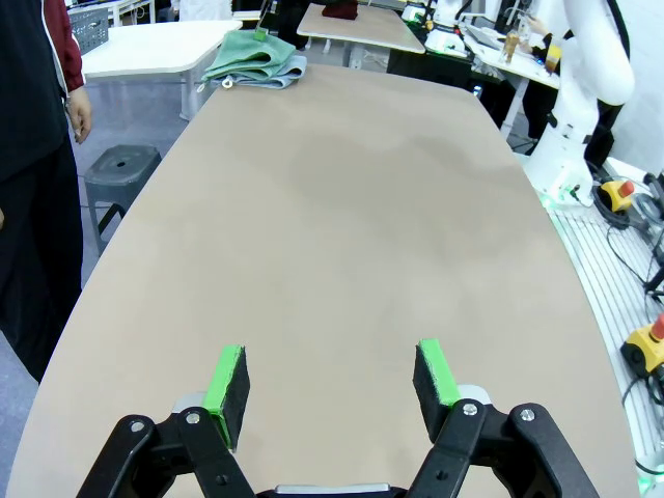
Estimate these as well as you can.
[request] How far back from the lens is the spot at pixel (x=397, y=20)?
(A) 858.6 centimetres (B) 203.9 centimetres (C) 531.7 centimetres (D) 329.3 centimetres
[reply] B
[request] Between the spot at pixel (x=285, y=142) and the spot at pixel (x=581, y=199), which is nearer the lens?
(A) the spot at pixel (x=285, y=142) (B) the spot at pixel (x=581, y=199)
[reply] A
[request] Depth of the spot at pixel (x=563, y=196) from the viewer?
(A) 78.3 centimetres (B) 39.4 centimetres (C) 27.9 centimetres (D) 55.6 centimetres
[reply] A
[request] please estimate depth for the spot at pixel (x=506, y=117)
(A) 400.4 centimetres (B) 189.3 centimetres
[reply] B
